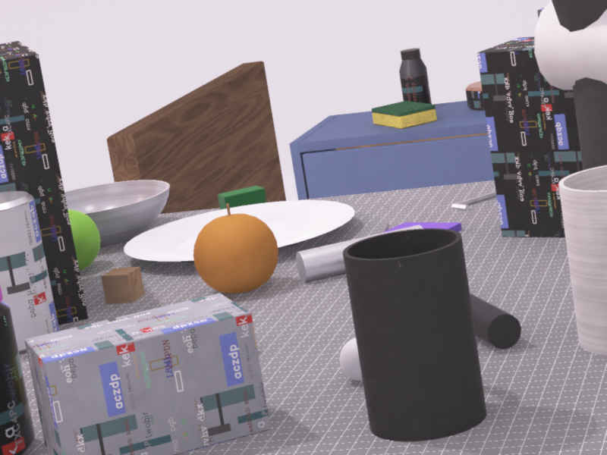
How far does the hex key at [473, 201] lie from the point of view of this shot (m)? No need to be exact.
~1.7m
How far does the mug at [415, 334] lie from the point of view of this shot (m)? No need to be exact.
~1.0m
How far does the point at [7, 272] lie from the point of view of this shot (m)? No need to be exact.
~1.4m
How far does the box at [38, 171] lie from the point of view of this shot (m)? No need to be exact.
~1.5m
